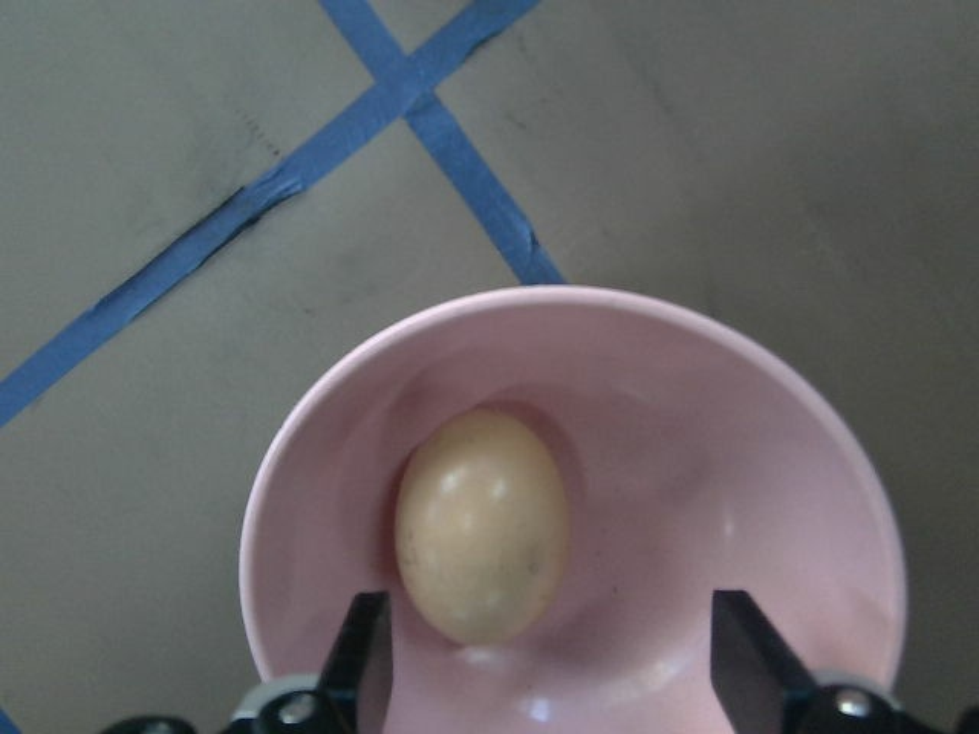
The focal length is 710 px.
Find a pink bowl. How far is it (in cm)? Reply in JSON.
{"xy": [715, 474], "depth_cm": 17.4}
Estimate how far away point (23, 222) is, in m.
0.20
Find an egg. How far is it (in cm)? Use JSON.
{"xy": [481, 519], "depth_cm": 16.6}
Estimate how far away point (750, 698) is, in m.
0.13
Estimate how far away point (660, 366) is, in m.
0.15
